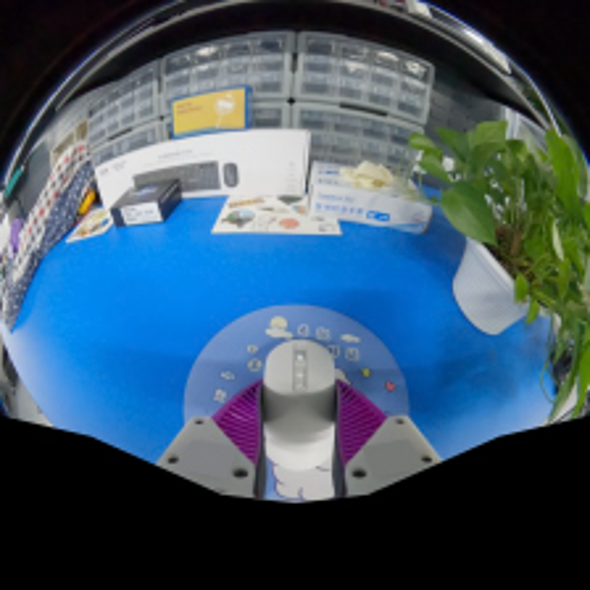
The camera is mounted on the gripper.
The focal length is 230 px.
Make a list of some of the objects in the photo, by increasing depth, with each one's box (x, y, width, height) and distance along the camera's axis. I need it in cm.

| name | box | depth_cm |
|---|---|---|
| small black box | [111, 179, 71, 48] | 33.2 |
| clear plastic drawer cabinet | [163, 103, 129, 37] | 34.4 |
| white keyboard box | [95, 129, 216, 79] | 37.1 |
| clear plastic drawer cabinet | [292, 103, 132, 73] | 38.2 |
| sticker sheet | [213, 195, 129, 39] | 38.2 |

